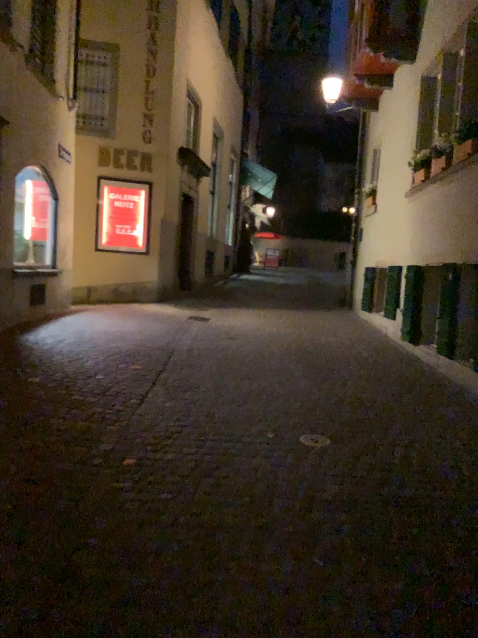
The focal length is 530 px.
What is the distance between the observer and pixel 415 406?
457cm

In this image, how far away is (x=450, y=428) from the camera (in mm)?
4059

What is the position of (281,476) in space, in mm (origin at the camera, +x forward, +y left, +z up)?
(3076, -250, -945)

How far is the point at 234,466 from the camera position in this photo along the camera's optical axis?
3180 millimetres

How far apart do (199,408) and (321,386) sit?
1.31 metres

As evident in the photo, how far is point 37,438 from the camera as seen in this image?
3324mm

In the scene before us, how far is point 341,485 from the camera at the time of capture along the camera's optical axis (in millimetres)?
2990

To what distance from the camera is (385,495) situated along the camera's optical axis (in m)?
2.87

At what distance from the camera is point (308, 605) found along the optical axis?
195 centimetres

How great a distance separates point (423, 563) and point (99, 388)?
303 cm

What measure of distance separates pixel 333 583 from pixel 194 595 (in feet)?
1.80

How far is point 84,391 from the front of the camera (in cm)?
449

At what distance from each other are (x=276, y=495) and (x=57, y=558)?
1.14 meters

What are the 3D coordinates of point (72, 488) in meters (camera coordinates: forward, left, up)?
(2.80, 0.87, -0.93)

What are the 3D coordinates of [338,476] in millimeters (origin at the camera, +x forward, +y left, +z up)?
(3119, -588, -958)

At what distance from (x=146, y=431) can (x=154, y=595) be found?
1.75 m

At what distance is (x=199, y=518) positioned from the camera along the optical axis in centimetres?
257
